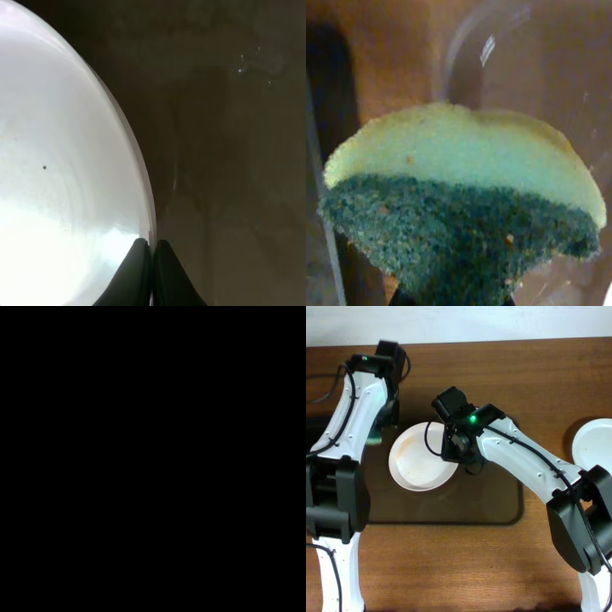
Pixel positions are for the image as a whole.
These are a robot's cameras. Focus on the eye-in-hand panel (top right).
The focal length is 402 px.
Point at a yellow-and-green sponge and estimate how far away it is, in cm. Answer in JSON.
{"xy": [461, 197], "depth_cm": 7.3}
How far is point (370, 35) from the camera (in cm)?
18.6
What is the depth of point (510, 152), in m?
0.077
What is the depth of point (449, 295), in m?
0.068
